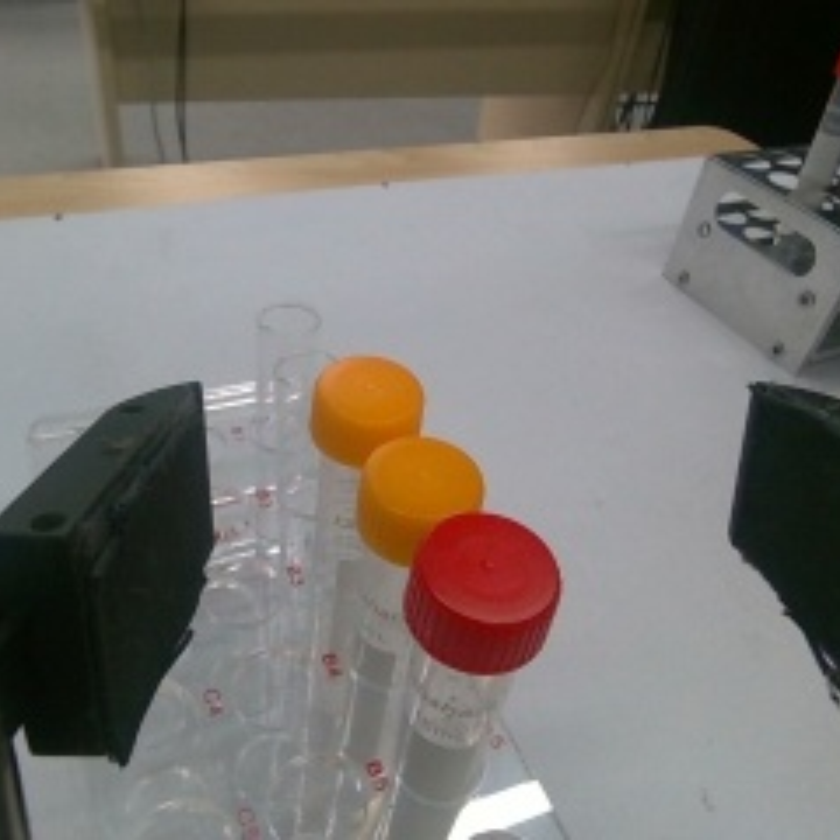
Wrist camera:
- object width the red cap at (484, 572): 20 mm
